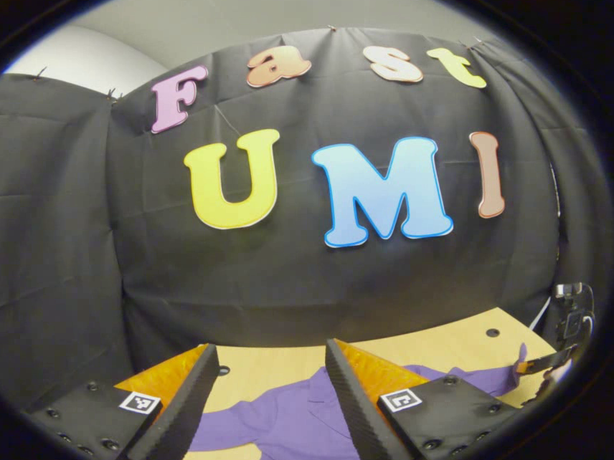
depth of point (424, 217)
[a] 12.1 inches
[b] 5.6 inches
a
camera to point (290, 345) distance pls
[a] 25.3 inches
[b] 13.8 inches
b
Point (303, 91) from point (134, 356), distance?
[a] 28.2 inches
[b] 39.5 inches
a
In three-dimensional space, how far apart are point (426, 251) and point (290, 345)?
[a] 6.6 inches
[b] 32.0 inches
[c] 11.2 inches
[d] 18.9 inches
c
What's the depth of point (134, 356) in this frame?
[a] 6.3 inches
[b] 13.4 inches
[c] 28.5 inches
b
